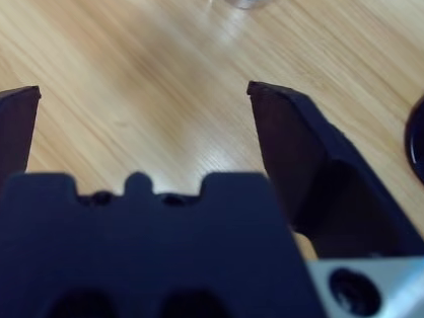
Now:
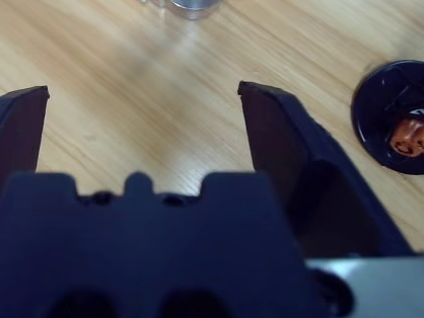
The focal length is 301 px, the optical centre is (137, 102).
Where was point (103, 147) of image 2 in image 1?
[134, 135]
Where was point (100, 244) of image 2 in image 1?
on the gripper
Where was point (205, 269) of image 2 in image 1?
on the gripper
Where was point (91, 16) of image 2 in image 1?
out of view
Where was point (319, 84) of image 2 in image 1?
[375, 95]
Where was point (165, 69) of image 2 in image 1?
[209, 60]
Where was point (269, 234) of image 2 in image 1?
on the gripper
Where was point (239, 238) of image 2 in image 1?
on the gripper
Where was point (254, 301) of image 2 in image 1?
on the gripper
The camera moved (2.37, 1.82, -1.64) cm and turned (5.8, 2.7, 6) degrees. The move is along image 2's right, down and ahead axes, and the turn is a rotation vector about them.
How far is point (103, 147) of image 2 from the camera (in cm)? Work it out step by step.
In image 1: (134, 135)
Lens distortion: small
With the camera's turn undone = (134, 135) rotated by (-5.8, -2.7, -6) degrees = (125, 167)
Disparity in x = 125 - 103 = 22 px
Pixels from centre = 125 - 137 = -12 px
Depth = (focal length * move right - pixels from centre * move ahead) / disparity = (301 * 2.37 - (-12) * (-1.64)) / 22 = (713.37 - 19.68) / 22 = 693.69 / 22 = 31.5 cm
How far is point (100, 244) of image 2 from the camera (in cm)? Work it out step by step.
In image 1: it moves with the camera, so can't triangulate
Depth ~ 5.0 cm
